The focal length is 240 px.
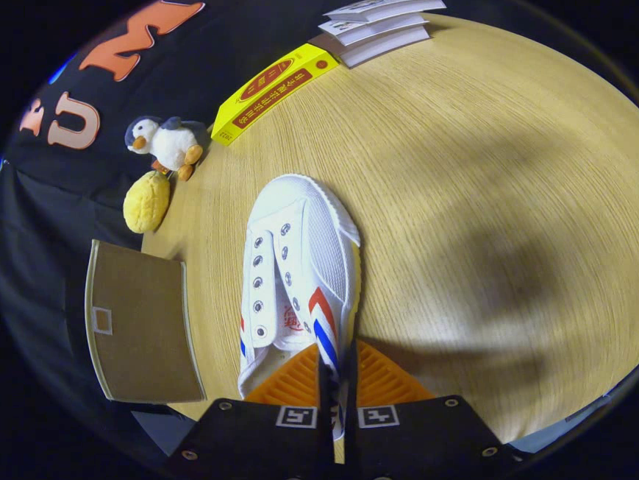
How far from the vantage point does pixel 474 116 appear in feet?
0.473

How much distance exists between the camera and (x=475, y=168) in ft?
0.449

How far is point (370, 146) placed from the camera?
0.645ft

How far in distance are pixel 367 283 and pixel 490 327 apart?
0.090m

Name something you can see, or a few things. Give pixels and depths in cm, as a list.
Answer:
- wooden tabletop (484, 191): 13.0 cm

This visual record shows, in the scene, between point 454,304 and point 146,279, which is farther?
point 146,279

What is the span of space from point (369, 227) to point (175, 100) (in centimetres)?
73.2

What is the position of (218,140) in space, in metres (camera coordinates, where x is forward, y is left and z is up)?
(0.377, 0.187, 0.205)

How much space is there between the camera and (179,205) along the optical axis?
0.452 metres

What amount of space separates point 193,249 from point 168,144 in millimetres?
295

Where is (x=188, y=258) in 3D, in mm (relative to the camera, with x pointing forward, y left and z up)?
(350, 213, -32)

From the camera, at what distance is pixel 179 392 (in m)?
0.209

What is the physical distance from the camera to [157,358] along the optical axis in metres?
0.220

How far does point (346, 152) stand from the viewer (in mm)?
211

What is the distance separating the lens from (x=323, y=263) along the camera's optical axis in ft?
0.456

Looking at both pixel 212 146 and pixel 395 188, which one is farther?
pixel 212 146

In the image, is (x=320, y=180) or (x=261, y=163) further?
(x=261, y=163)

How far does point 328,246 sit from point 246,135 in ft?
1.059
